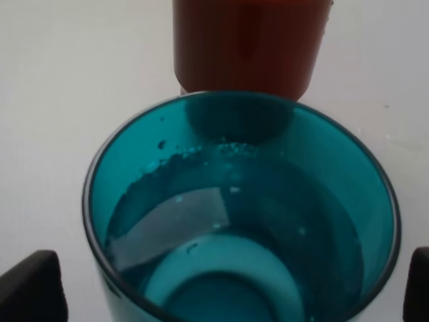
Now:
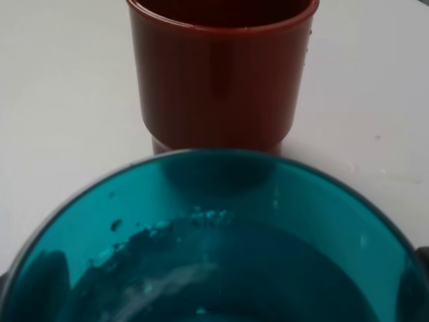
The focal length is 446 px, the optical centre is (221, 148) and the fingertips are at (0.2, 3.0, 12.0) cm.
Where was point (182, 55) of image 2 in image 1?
[214, 14]
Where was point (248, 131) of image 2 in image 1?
[268, 87]
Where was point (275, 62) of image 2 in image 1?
[297, 28]
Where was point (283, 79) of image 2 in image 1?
[303, 44]
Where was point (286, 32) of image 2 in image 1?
[310, 1]
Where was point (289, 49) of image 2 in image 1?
[312, 17]
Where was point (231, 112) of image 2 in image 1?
[254, 69]
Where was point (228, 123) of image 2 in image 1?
[251, 79]
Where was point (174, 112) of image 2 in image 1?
[203, 65]
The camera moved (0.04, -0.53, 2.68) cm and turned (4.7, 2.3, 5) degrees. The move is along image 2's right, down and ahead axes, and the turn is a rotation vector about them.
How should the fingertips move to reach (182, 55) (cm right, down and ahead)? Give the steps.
Match in image 1: (214, 14)
Lens distortion: small
With the camera's turn undone = (214, 14) rotated by (-4.7, -2.3, -5) degrees = (187, 55)
Parallax in x = 187 - 182 = 5 px, too small to triangulate
Estimated depth ≈ 17.4 cm
Right of the camera = (x - centre x) × depth / focal length = (182 - 221) × 17.4 / 446 = -1.5 cm
Down from the camera = (y - centre y) × depth / focal length = (55 - 148) × 17.4 / 446 = -3.6 cm
From the fingertips = (right, down, depth) - fingertips = (-1.5, -3.6, 17.4) - (0.2, 3.0, 12.0) = (-1.7, -6.6, 5.4) cm
Between the fingers? no
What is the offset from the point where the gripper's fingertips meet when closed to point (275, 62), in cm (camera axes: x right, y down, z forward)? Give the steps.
Match in image 1: (297, 28)
Lens distortion: small
With the camera's turn undone = (297, 28) rotated by (-4.7, -2.3, -5) degrees = (269, 62)
Parallax in x = 269 - 275 = -6 px, too small to triangulate
Estimated depth ≈ 18.0 cm
Right of the camera = (x - centre x) × depth / focal length = (275 - 221) × 18.0 / 446 = 2.2 cm
Down from the camera = (y - centre y) × depth / focal length = (62 - 148) × 18.0 / 446 = -3.5 cm
From the fingertips = (right, down, depth) - fingertips = (2.2, -3.5, 18.0) - (0.2, 3.0, 12.0) = (2.0, -6.5, 6.0) cm
Between the fingers? no
